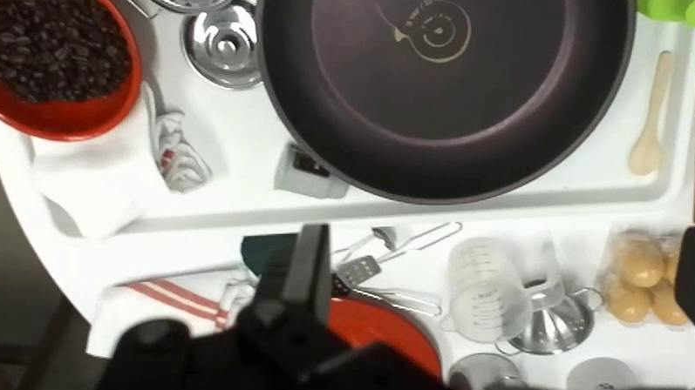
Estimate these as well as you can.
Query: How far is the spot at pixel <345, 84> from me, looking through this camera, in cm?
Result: The depth is 59.9 centimeters.
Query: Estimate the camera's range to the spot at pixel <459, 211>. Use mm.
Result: Close to 660 millimeters.
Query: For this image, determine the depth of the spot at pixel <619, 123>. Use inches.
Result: The depth is 23.9 inches.
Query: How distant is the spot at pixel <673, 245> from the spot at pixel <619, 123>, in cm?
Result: Roughly 15.3 centimeters.
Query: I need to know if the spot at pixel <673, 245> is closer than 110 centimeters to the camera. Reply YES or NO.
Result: YES
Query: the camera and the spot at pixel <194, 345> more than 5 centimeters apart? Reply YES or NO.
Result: YES
